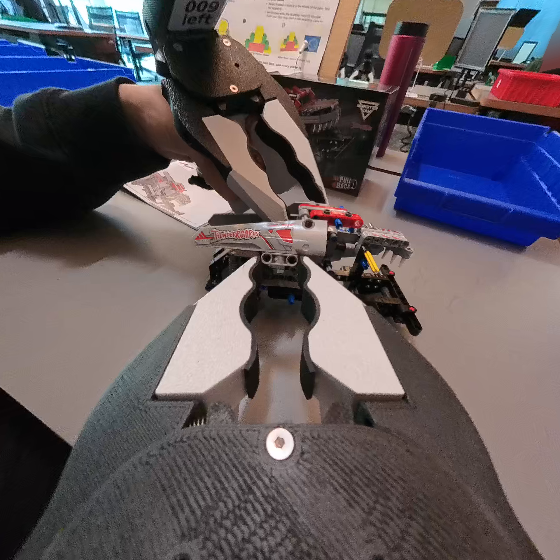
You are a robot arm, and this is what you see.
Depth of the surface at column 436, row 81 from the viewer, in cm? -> 286.6
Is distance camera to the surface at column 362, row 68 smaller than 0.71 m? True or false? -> False
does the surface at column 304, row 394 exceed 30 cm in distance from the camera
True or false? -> False
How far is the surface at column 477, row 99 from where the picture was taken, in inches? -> 52.0
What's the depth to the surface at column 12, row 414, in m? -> 0.186
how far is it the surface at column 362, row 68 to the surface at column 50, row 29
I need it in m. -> 3.032
